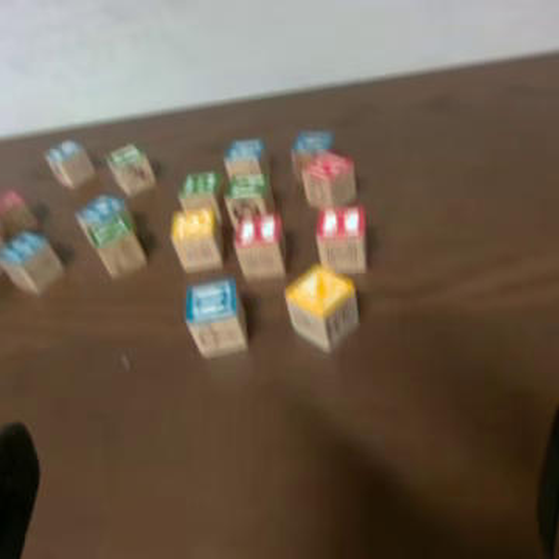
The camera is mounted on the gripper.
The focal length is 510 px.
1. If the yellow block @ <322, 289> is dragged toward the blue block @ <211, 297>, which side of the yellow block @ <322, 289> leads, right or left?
Left.
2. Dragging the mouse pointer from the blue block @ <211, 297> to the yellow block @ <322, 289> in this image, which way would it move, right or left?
Right.
